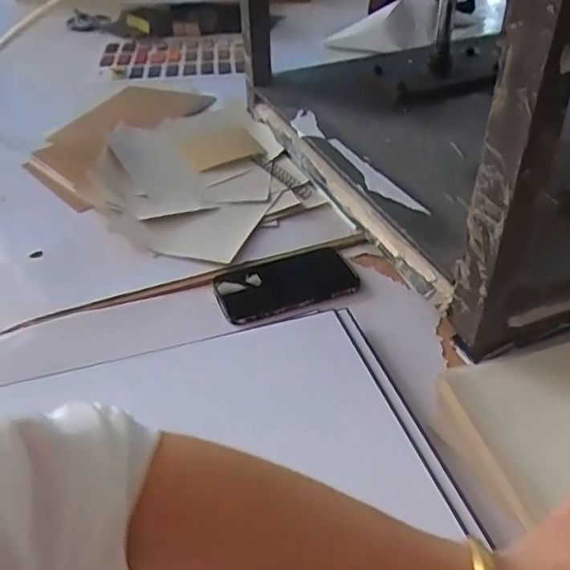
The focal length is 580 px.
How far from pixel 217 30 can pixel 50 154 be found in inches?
22.05

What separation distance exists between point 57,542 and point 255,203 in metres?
0.538

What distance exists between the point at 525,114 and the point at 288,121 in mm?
435

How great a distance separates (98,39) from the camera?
1.289m

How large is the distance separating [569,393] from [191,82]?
2.602 feet

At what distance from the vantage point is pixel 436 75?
838mm

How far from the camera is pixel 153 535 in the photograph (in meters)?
0.255

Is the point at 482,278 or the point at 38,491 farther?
the point at 482,278

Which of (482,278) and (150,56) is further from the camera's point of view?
(150,56)

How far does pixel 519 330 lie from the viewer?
533 mm

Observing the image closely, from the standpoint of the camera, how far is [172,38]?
1.183m

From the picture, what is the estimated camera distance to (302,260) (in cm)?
65.7

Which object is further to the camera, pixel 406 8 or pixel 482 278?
pixel 406 8

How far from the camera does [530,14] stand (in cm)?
36.0

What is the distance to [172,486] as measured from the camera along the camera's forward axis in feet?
0.846

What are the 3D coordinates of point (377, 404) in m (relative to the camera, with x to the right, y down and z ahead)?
(0.097, 0.125, 0.610)

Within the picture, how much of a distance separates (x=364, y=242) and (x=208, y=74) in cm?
54.7

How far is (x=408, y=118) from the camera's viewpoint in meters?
0.756

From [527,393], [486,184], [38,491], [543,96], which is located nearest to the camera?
[38,491]

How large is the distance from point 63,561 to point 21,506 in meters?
0.032

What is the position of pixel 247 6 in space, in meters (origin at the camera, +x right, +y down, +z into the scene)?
(-0.051, -0.384, 0.803)

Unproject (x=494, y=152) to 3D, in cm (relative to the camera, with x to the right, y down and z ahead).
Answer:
(15.2, -9.6, 42.4)

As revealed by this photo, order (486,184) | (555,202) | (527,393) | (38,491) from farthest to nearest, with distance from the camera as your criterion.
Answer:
(555,202) > (527,393) > (486,184) > (38,491)
